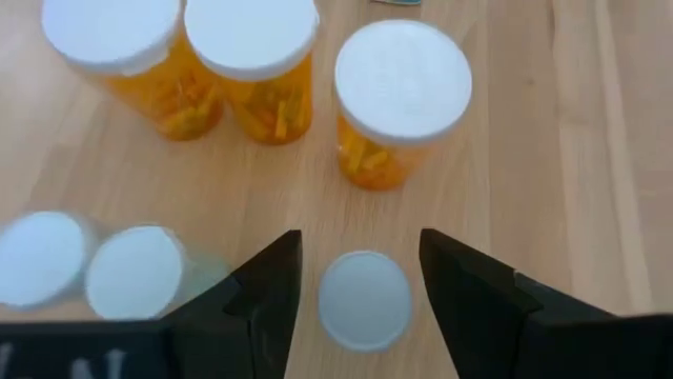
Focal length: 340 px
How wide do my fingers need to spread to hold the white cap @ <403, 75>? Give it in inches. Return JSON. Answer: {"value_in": 1.6}
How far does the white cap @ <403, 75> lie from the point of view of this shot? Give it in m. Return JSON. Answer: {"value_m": 0.106}
